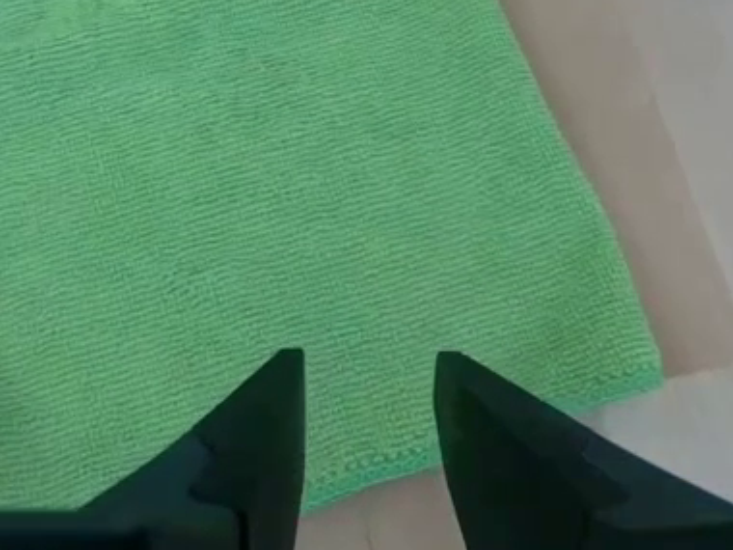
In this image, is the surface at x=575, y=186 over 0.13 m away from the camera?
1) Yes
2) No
1) Yes
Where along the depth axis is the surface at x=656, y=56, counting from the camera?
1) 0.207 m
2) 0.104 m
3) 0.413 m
1) 0.207 m
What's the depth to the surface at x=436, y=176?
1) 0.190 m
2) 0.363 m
1) 0.190 m
